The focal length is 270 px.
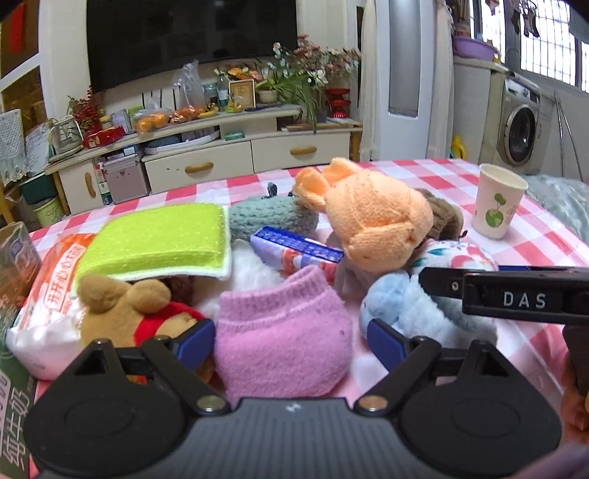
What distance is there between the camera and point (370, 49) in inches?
41.79

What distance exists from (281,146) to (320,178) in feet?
3.79

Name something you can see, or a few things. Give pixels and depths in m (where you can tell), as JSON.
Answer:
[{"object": "white snack bag", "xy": [43, 313]}, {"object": "brown bear", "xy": [129, 309], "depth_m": 0.132}, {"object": "green sponge", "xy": [158, 240], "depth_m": 0.164}, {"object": "blue tissue packet", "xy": [295, 250], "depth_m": 0.195}, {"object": "box", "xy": [14, 254]}, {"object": "light blue plush", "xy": [405, 309], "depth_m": 0.158}]

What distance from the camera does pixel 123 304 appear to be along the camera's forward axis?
0.430ft

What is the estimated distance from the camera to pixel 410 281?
0.17 m

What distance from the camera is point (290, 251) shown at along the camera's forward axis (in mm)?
195

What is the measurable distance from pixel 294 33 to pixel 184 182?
3.322ft

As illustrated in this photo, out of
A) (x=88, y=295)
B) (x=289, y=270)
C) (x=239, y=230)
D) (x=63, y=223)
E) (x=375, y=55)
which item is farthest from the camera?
(x=375, y=55)

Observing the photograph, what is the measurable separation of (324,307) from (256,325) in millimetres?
39

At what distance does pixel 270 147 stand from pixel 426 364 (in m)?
1.32

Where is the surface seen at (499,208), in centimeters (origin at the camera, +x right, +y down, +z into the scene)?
(24.5, -5.9, 25.5)

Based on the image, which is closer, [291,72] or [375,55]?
[375,55]

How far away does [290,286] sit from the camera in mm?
145

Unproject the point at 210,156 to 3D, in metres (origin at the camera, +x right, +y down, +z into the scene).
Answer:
(-0.391, -0.476, 1.191)

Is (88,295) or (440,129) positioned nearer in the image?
(88,295)

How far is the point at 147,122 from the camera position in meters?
1.01

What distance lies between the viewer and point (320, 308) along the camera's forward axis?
14.8cm

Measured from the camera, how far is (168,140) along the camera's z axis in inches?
45.17
